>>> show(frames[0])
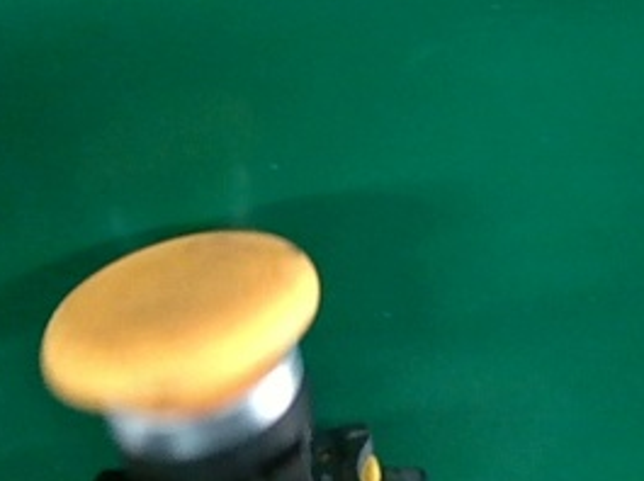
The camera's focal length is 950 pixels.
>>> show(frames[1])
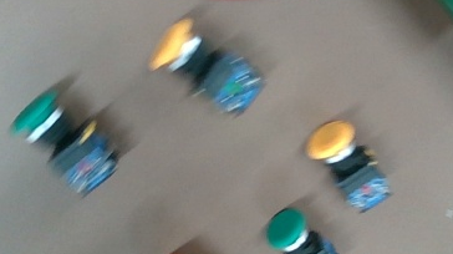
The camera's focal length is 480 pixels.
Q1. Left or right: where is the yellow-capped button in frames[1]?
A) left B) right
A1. B)

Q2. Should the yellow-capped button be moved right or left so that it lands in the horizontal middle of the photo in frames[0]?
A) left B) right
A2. B)

